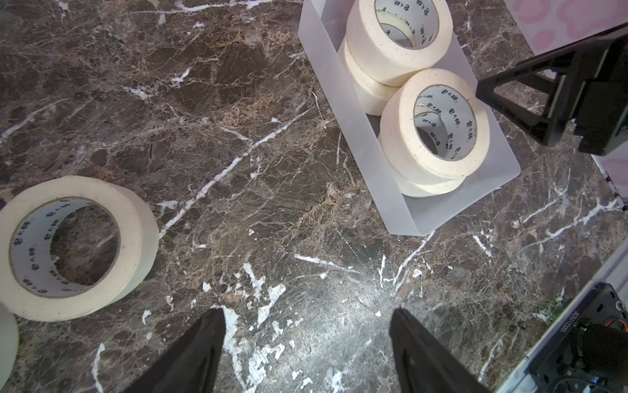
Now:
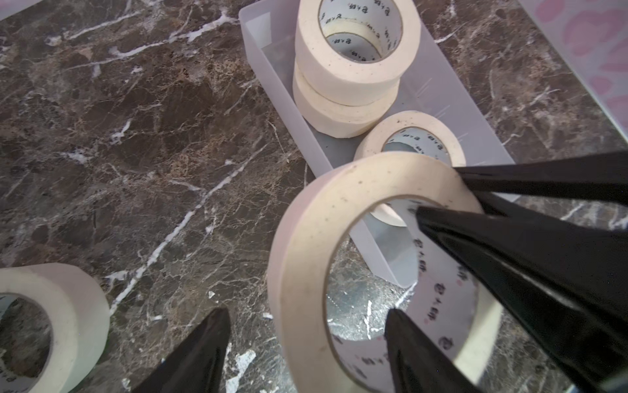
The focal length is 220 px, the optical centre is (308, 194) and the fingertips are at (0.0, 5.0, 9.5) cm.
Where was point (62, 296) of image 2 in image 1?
[130, 208]
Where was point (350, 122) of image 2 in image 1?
[386, 99]
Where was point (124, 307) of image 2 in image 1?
[172, 232]
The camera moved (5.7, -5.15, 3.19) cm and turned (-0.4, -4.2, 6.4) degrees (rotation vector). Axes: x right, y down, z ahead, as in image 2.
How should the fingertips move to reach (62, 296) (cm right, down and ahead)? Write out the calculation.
In image 1: (130, 208)
Lens distortion: small
Without the rotation = (130, 208) rotated by (0.4, 4.2, -6.4) degrees = (158, 224)
Shift in x = 158 - 62 = 96 px
Pixels from centre = 158 - 308 = -150 px
Depth = (focal length * move right - pixels from centre * move ahead) / shift = (220 * 5.7 - (-150) * 3.19) / 96 = (1254 - (-478.5)) / 96 = 1732.5 / 96 = 18.0 cm
Right of the camera: about -20.2 cm
Down from the camera: about 7.8 cm
Offset = (right, down, depth) - fingertips = (-20.2, 7.8, 18.0) - (0.0, 5.0, 9.5) = (-20.2, 2.8, 8.5) cm
Between the fingers? no
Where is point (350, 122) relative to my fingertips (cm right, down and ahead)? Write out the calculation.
In image 1: (386, 99)
Lens distortion: small
Without the rotation = (386, 99) rotated by (0.4, 4.2, -6.4) degrees = (393, 85)
Shift in x = 393 - 350 = 43 px
Pixels from centre = 393 - 308 = 85 px
Depth = (focal length * move right - pixels from centre * move ahead) / shift = (220 * 5.7 - 85 * 3.19) / 43 = (1254 - 271.15) / 43 = 982.85 / 43 = 22.9 cm
Right of the camera: about 4.3 cm
Down from the camera: about -7.0 cm
Offset = (right, down, depth) - fingertips = (4.3, -7.0, 22.9) - (0.0, 5.0, 9.5) = (4.3, -12.0, 13.4) cm
Between the fingers? no
